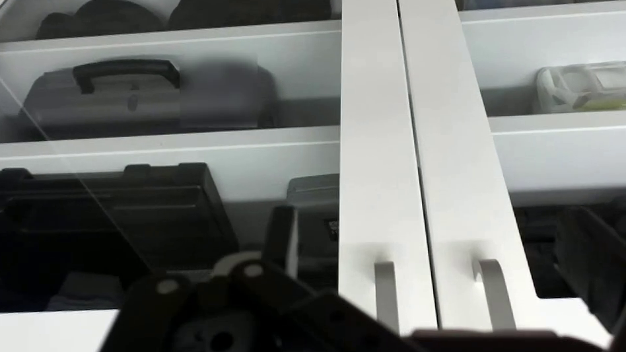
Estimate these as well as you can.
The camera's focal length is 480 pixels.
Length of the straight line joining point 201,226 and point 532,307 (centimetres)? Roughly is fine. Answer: About 35 centimetres
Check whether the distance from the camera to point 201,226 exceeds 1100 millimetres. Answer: No
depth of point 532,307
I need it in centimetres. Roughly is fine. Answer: About 31 centimetres
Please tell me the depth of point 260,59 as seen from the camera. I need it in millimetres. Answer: About 687 millimetres
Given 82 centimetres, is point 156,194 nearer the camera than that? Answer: Yes
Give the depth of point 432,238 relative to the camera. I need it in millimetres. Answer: About 355 millimetres
